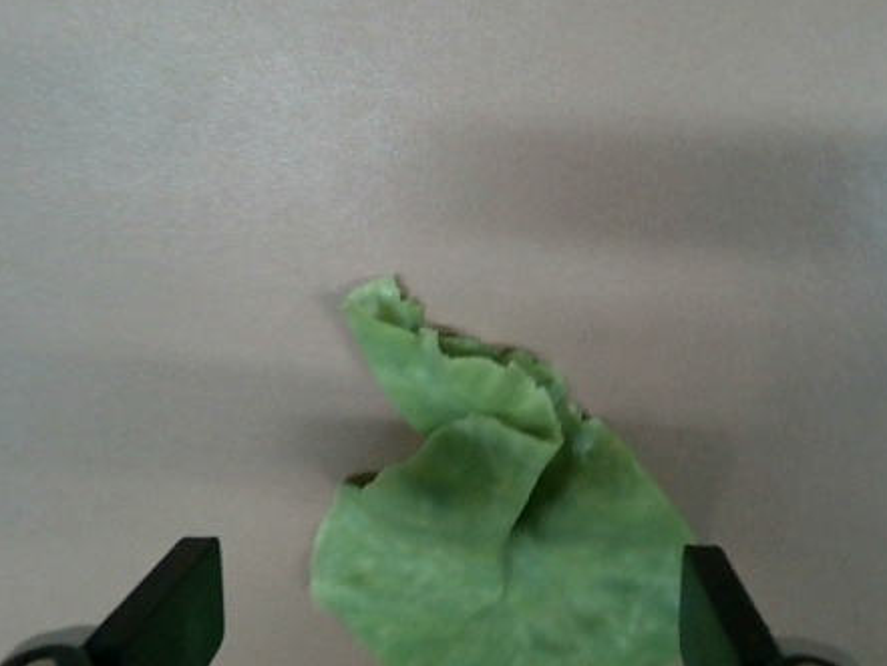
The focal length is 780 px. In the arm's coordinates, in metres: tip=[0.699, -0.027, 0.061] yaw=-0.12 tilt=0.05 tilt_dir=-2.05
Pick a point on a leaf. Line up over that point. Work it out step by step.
Leaf: pixel (493, 552)
Going straight down, the gripper lands at: (468, 491)
Error right in the picture ≈ 0.007 m
Error up in the picture ≈ -0.021 m
Picture right, in the arm's axes = (cos(yaw), sin(yaw)) = (cos(-0.12), sin(-0.12)) = (0.993, -0.120)
Picture up, in the arm's axes = (-sin(yaw), cos(yaw)) = (0.120, 0.993)
Move = error right · picture right + error up · picture up = 0.007 · (0.993, -0.120) + (-0.021) · (0.120, 0.993) = (0.004, -0.022) m
New position = tip + move = (0.699, -0.027) + (0.004, -0.022) = (0.703, -0.049) m
Distance to move = √(0.004² + (-0.022)²) = 0.022 m
Lined up already (within 0.02 m)? 0.022 ≥ 0.02, so no
